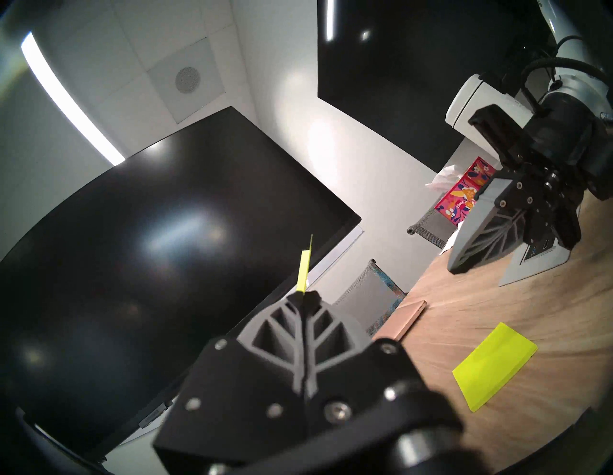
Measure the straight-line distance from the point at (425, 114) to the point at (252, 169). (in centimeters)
Roughly 108.6 cm
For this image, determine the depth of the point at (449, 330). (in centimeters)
Roughly 32.6 cm
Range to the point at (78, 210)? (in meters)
Roughly 0.306 m
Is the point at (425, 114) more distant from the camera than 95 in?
No
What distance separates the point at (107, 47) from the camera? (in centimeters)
Roughly 113.0 cm
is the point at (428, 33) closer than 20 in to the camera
No
